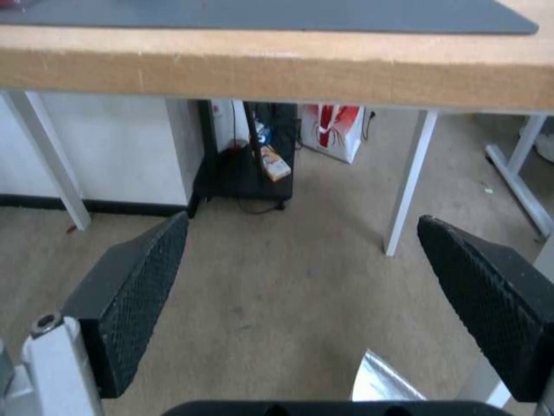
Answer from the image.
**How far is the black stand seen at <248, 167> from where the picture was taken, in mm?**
approximately 1250 millimetres

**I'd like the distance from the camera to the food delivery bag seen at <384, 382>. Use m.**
approximately 0.495 metres

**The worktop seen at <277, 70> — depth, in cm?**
approximately 16.8 centimetres

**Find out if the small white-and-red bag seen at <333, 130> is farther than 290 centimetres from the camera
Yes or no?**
no

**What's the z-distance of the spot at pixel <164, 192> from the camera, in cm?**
approximately 111.0 centimetres

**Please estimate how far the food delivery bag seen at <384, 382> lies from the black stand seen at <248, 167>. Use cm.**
approximately 90.0 centimetres

